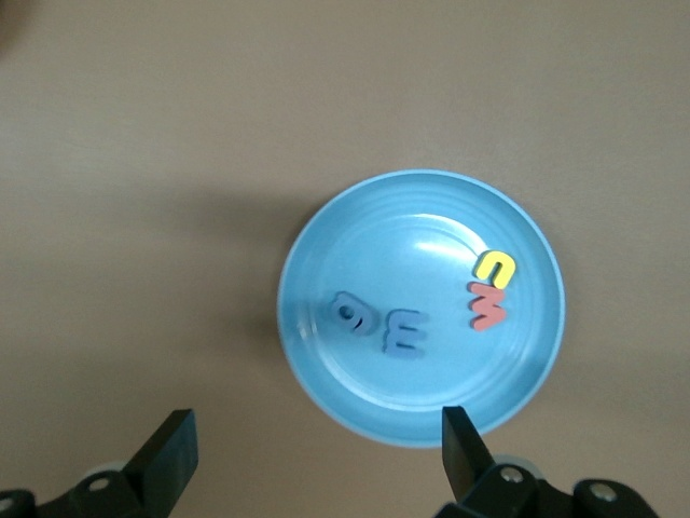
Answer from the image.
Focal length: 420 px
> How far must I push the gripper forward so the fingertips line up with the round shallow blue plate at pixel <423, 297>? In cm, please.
14.2 cm.
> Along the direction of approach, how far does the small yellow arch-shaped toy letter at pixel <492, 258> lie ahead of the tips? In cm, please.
13.1 cm.
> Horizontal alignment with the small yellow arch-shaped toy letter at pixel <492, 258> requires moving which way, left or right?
Right.
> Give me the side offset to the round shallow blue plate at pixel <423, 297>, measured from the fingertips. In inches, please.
2.6 in right.
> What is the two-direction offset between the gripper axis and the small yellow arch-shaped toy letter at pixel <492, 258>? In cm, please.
11.3 cm right, 4.6 cm up.
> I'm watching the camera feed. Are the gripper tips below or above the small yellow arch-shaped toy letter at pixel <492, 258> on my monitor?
Below.
